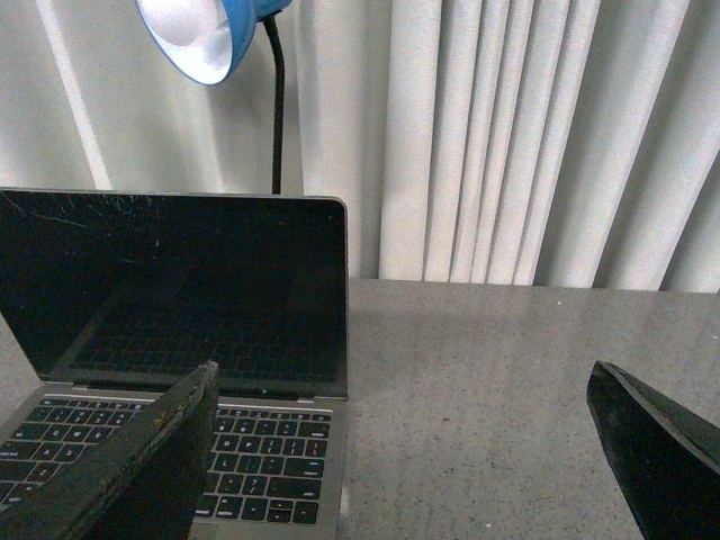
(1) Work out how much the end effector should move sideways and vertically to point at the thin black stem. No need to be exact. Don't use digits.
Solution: Ninety-six millimetres to the left; sixty-seven millimetres up.
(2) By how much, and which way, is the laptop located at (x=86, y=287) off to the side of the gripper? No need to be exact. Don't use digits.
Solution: Two hundred thirty-one millimetres to the left.
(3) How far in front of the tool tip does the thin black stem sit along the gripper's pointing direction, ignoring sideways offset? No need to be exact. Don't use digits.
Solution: Four hundred three millimetres.
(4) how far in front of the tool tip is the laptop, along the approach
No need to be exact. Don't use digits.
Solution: Two hundred thirty millimetres.
